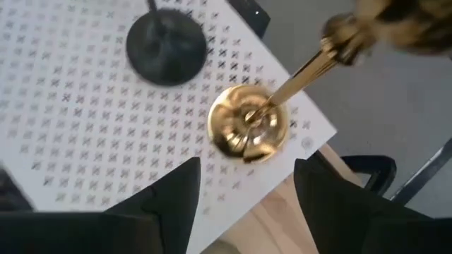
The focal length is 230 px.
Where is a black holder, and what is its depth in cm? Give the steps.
Pixel: (167, 43)
Endpoints: (130, 29), (202, 65)
Apparent span = √((202 - 130)² + (65 - 29)²) = 80 px
Physical span ≈ 6.5 cm
Depth = focal length × physical span / apparent span = 230 × 6.5 / 80 = 18.7 cm
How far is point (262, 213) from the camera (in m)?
0.341
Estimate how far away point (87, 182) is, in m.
0.179
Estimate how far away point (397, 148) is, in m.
1.269
